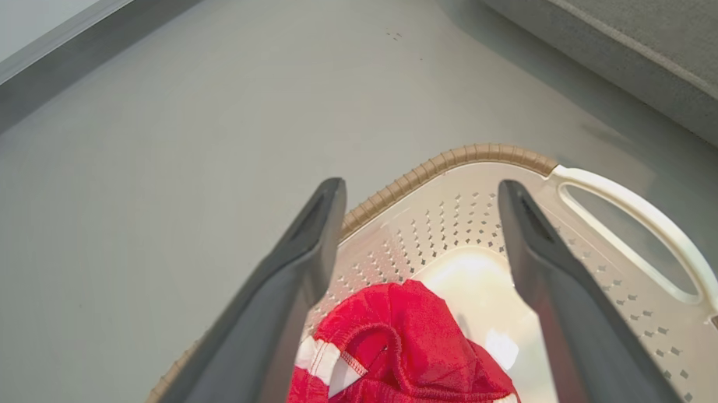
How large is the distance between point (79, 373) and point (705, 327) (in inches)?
19.29

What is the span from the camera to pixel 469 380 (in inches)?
10.85

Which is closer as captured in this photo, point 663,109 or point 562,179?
point 562,179

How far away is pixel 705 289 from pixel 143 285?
0.45 m

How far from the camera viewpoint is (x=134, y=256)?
0.42 meters

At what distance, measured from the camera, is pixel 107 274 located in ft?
1.36

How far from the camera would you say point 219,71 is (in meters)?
0.50

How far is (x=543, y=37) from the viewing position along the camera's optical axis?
38.6 cm

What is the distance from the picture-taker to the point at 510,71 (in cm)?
44.1

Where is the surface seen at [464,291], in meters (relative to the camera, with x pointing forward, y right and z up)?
(0.341, 0.095, -0.081)

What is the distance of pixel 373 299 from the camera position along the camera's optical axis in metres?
0.29

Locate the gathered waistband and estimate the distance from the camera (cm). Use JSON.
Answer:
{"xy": [410, 401], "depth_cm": 26.7}

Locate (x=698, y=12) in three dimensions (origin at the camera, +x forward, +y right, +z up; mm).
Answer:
(235, 249, 139)

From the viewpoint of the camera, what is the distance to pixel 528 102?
1.382 ft

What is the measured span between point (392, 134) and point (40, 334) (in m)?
0.40

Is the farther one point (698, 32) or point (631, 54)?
point (631, 54)

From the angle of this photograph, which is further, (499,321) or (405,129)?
(405,129)

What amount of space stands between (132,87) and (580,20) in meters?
0.53
